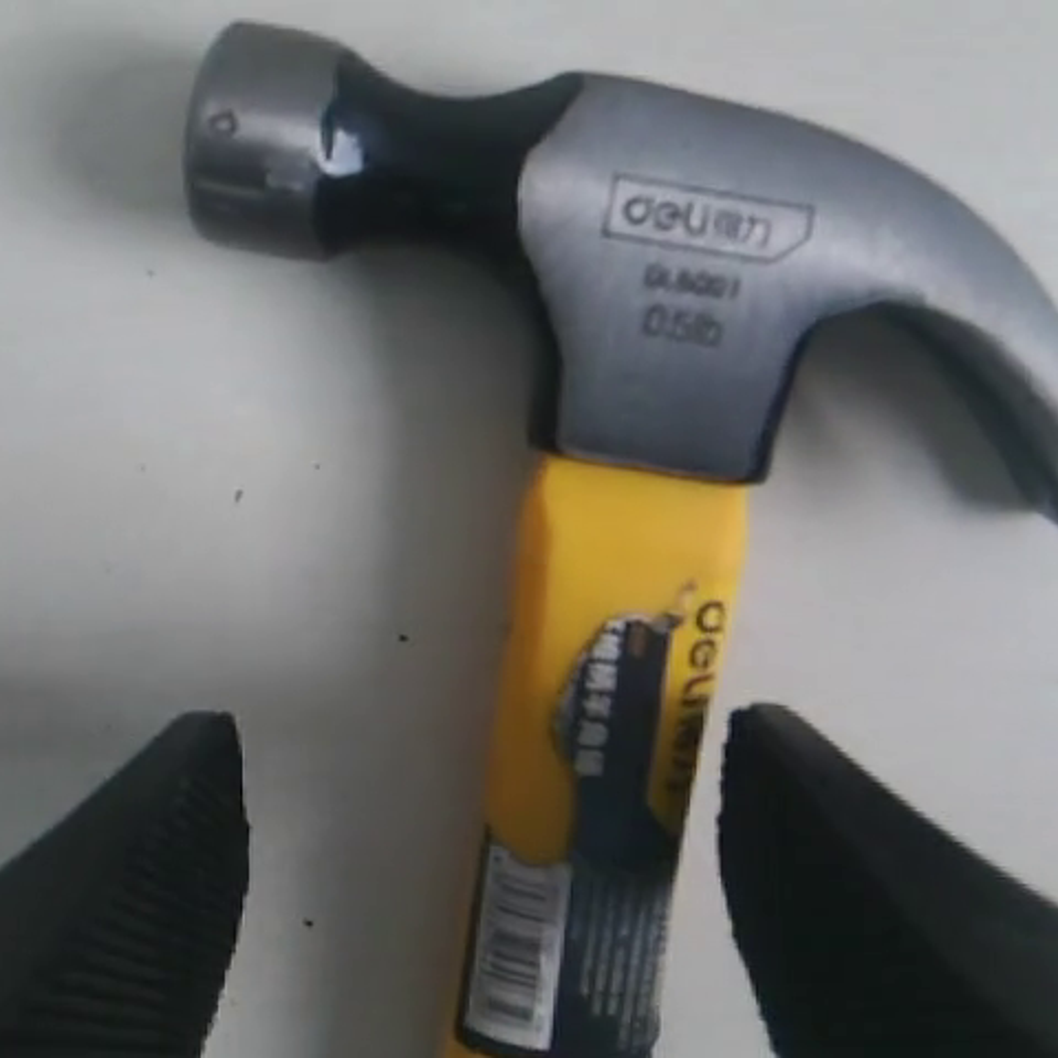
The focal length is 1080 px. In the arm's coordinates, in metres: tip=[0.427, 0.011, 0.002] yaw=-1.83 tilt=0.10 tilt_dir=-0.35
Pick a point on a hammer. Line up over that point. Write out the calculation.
Hammer: at (679, 232)
Going straight down, the gripper lands at: (485, 776)
Offset right in the picture ≈ 0.018 m
Offset up in the picture ≈ 0.061 m
Picture right, in the arm's axes = (cos(yaw), sin(yaw)) = (cos(-1.83), sin(-1.83)) = (-0.256, -0.967)
Picture up, in the arm's axes = (-sin(yaw), cos(yaw)) = (0.967, -0.256)
Move = offset right · picture right + offset up · picture up = 0.018 · (-0.256, -0.967) + 0.061 · (0.967, -0.256) = (0.054, -0.033) m
New position = tip + move = (0.427, 0.011) + (0.054, -0.033) = (0.481, -0.022) m
Distance to move = √(0.054² + (-0.033)²) = 0.063 m
Lined up to begin with (within 0.02 m)? 0.063 ≥ 0.02, so no
